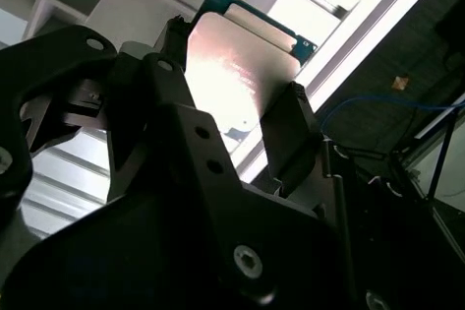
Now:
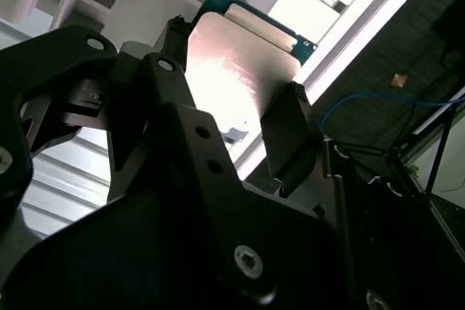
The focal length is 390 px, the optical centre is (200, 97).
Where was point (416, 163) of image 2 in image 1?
[417, 168]
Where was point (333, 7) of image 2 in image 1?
[334, 13]
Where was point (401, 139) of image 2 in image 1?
[402, 143]
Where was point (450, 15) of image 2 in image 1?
[453, 16]
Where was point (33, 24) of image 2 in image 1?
[8, 31]
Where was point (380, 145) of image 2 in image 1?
[381, 148]
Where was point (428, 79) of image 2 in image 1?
[429, 81]
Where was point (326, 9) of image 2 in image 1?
[326, 14]
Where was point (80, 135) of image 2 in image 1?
[63, 148]
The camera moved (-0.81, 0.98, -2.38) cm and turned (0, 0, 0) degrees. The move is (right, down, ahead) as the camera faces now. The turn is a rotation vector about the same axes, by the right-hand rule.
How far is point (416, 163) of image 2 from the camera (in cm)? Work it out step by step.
Match in image 1: (417, 168)
Lens distortion: small
Corrected for the turn = (417, 168) rotated by (0, 0, 0) degrees = (417, 168)
Disparity in y = 168 - 163 = 5 px, too small to triangulate
Estimated depth ~ 124.9 cm
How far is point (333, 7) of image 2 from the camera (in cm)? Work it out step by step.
Match in image 1: (334, 13)
Lens distortion: small
Corrected for the turn = (334, 13) rotated by (0, 0, 0) degrees = (334, 13)
Disparity in y = 13 - 7 = 6 px, too small to triangulate
Estimated depth ~ 31.2 cm
